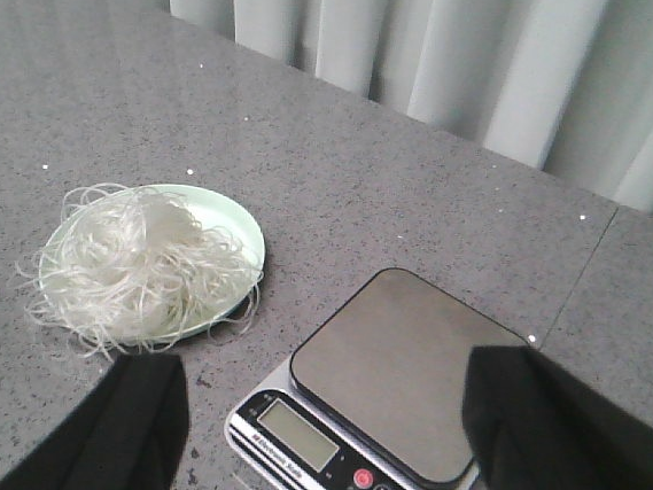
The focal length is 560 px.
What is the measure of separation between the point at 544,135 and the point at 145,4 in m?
0.662

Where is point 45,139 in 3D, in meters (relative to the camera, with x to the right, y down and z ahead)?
(-0.310, -0.116, 0.619)

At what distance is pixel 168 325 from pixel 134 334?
2.5cm

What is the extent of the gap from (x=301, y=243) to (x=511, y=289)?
195 millimetres

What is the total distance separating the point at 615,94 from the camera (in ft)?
1.959

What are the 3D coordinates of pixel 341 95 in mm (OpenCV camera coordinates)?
(19, -195, 739)

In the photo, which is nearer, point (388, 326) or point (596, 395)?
point (596, 395)

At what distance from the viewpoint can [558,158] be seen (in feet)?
2.159

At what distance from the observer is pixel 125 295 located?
402mm

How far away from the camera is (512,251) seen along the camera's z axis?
550 mm

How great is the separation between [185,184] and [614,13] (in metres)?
0.449

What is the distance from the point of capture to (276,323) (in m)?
0.463

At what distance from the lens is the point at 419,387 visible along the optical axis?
38.8cm

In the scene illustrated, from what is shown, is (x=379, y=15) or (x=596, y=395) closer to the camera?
(x=596, y=395)

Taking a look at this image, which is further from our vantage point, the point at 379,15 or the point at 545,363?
the point at 379,15

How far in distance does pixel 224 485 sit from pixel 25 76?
0.594 m

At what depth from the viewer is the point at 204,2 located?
0.844m

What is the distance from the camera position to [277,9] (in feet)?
2.494

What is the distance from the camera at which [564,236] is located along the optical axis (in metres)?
0.572

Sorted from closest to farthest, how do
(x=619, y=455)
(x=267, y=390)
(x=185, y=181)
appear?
(x=619, y=455), (x=267, y=390), (x=185, y=181)

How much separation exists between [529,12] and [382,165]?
0.218m

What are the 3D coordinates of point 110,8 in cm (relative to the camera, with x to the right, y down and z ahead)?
(-33.4, -36.5, 86.9)

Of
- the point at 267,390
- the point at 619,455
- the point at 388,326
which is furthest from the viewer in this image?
the point at 388,326
